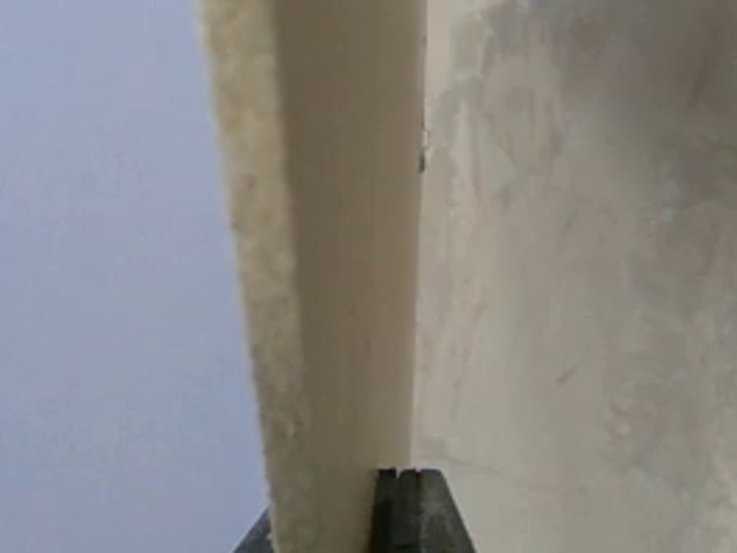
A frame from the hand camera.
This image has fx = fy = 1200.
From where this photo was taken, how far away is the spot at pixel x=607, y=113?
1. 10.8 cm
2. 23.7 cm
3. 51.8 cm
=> 3.
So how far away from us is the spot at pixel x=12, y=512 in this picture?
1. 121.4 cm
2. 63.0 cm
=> 2.
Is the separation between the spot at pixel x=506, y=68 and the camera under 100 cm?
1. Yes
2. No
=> 1.
